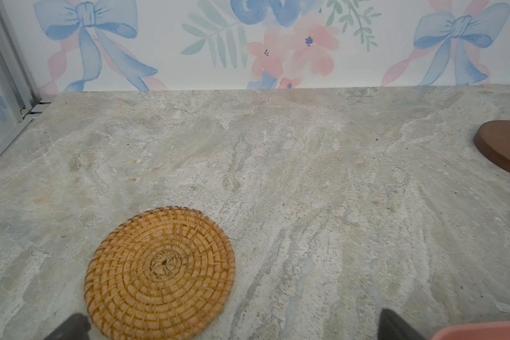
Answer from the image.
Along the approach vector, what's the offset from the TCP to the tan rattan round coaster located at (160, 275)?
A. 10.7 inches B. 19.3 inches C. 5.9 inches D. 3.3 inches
D
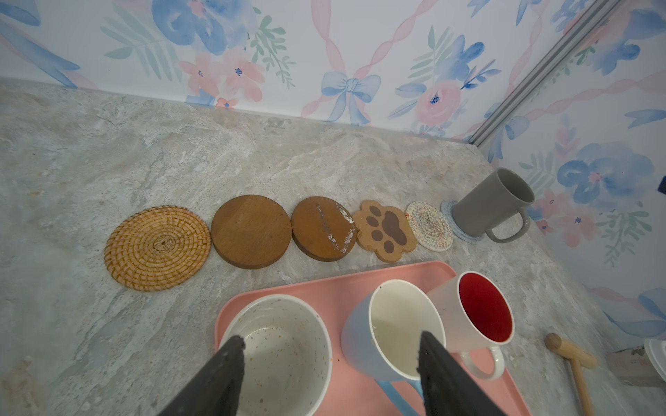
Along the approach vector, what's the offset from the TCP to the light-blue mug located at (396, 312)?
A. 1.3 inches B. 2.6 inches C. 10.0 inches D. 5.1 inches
D
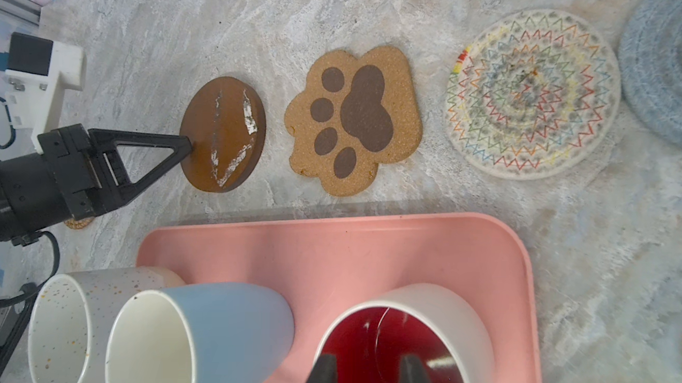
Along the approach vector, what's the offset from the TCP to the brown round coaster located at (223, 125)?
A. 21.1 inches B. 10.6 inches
B
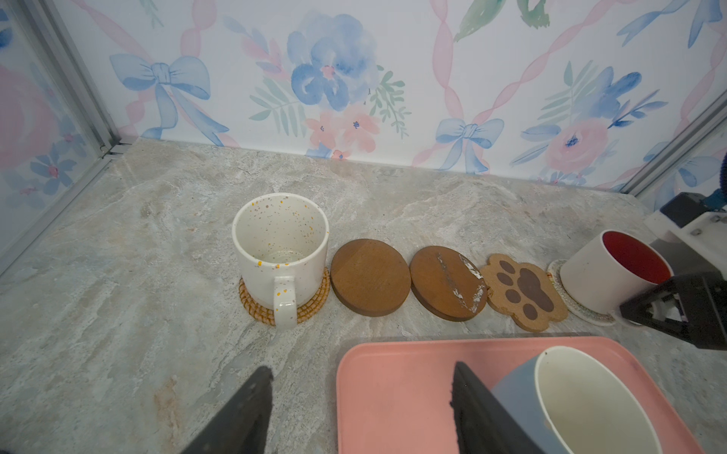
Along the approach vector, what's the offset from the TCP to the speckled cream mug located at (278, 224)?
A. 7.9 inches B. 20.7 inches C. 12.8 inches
A
